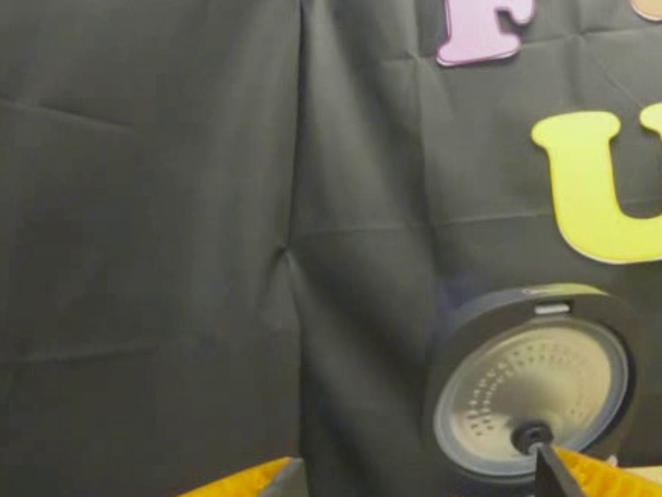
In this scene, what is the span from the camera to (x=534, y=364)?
1.496 ft

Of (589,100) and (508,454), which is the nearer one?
(508,454)

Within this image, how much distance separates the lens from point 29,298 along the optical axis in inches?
24.02

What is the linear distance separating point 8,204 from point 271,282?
1.853 ft

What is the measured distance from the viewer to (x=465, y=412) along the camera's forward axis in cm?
46.9

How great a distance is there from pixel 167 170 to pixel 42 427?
54.4 cm

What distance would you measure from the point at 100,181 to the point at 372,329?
612 mm

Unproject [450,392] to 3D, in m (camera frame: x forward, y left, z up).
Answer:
(0.452, -0.112, -0.163)

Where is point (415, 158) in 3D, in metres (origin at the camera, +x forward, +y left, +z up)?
(1.006, -0.176, 0.217)

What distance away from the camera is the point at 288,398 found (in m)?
0.983

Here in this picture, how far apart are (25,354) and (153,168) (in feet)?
1.399

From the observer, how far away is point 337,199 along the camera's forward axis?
3.435ft

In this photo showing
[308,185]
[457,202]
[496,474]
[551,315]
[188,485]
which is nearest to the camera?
[551,315]

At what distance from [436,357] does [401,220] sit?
0.583 metres

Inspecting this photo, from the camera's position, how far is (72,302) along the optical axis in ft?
2.202

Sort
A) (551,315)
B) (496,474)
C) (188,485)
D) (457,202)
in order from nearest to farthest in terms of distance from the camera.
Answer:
(551,315), (496,474), (188,485), (457,202)

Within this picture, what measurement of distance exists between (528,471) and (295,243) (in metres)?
0.745

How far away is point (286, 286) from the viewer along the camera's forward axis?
1049mm

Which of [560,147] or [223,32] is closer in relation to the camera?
[560,147]

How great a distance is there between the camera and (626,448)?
726 millimetres

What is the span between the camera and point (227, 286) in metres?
0.924

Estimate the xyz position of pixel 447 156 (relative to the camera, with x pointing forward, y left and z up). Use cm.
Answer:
(96.4, -23.6, 21.4)

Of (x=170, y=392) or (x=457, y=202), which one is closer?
(x=170, y=392)
